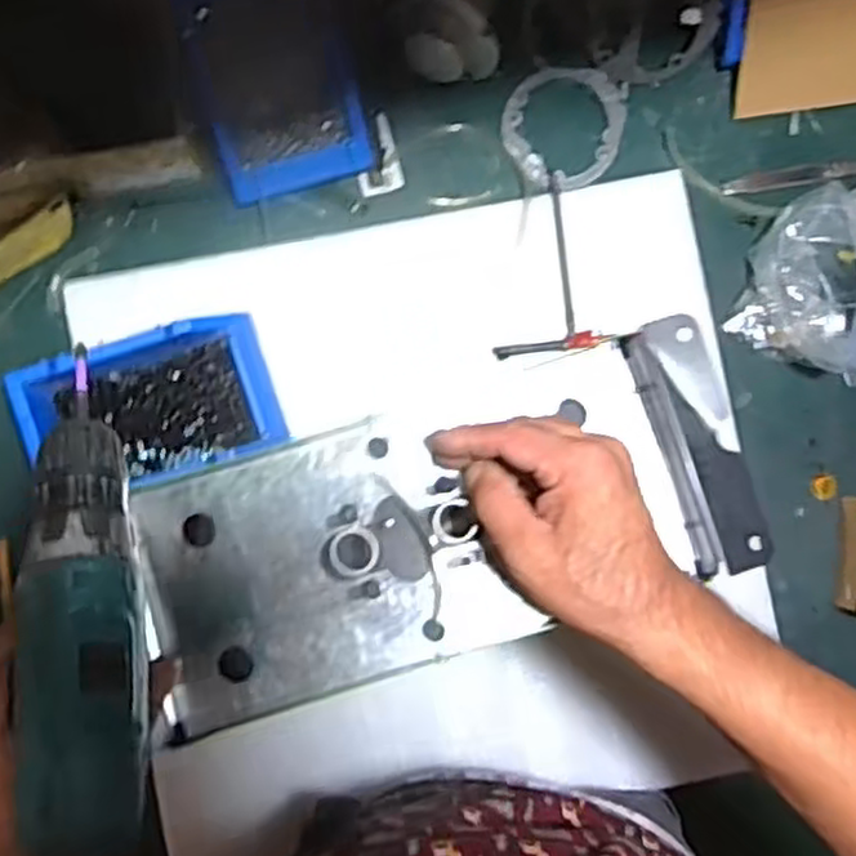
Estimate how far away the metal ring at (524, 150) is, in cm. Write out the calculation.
Edges: (500, 126), (625, 126)
Physical span parallel to the image plane ≈ 10.7 cm
Apparent span = 625 - 500 = 125 px
Focal length ≈ 900 px
Distance = focal length * physical span / apparent span = 900 * 10.7 / 125 = 77.0 cm
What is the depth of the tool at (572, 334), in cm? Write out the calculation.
Edges: (549, 171), (599, 344)
Physical span parallel to the image plane ≈ 15.1 cm
Apparent span = sqrt((599 - 549)^2 + (344 - 171)^2) = 180 px
Distance = focal length * physical span / apparent span = 900 * 15.1 / 180 = 75.5 cm
